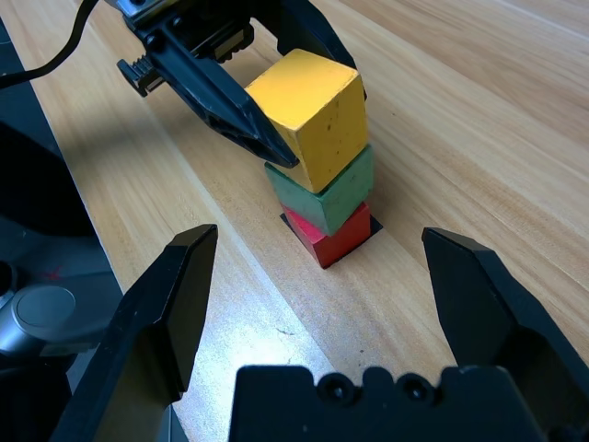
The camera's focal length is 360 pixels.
[INFO] the skewed green block at (347, 195) ↔ the yellow block at (333, 132) distance: 4.5 centimetres
[INFO] nearer to lens (the skewed green block at (347, 195) / the yellow block at (333, 132)): The yellow block
[INFO] lens-to-red block at (342, 243) distance: 22.5 centimetres
[INFO] d(the red block at (342, 243), point (287, 250)): 4.3 centimetres
